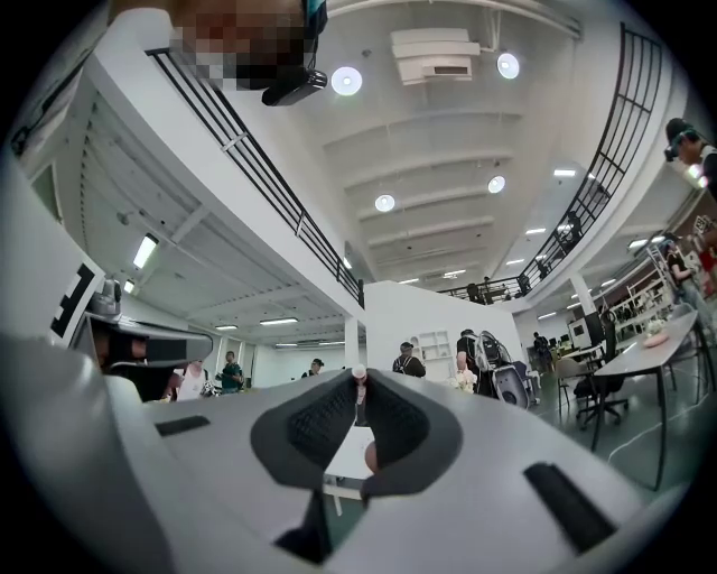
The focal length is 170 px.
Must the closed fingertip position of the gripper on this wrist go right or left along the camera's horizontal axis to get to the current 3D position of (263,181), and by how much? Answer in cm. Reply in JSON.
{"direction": "left", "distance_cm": 136.8}

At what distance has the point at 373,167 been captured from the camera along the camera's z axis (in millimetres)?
4578

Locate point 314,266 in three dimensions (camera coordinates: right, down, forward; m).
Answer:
(-0.788, -0.340, 2.761)

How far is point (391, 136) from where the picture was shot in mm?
3715

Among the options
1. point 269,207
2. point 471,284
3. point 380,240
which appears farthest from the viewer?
point 380,240

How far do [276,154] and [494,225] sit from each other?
866.2 cm

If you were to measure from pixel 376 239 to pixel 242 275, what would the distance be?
572.3 centimetres

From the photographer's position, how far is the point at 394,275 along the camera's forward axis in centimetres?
954.1

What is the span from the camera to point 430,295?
15.173 feet

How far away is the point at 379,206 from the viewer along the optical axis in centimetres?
440.9

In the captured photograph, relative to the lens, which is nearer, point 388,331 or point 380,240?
point 388,331

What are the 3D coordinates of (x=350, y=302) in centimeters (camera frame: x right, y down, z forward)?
(-27.6, 38.2, 412.7)

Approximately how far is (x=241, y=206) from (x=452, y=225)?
732.9 cm

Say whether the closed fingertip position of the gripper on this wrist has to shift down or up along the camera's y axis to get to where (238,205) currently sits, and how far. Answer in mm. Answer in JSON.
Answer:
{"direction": "up", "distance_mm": 883}

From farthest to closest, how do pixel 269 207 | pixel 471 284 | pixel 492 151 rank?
pixel 471 284 > pixel 492 151 > pixel 269 207

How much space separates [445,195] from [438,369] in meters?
5.634

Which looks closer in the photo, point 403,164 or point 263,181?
point 263,181

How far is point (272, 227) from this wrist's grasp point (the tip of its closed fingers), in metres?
2.276

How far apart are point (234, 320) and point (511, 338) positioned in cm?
838.8

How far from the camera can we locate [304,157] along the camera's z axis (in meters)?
3.283

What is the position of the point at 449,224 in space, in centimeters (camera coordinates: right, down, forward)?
(374.8, -262.3, 648.3)

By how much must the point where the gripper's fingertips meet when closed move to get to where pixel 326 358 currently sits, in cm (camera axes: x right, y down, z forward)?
(-148.2, 301.4, 675.0)

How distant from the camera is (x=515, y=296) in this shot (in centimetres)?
560.8

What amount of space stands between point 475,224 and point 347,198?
17.973 ft

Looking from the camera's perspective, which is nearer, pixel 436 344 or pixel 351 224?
pixel 436 344

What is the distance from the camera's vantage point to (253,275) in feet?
9.123

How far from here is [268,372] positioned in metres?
6.618
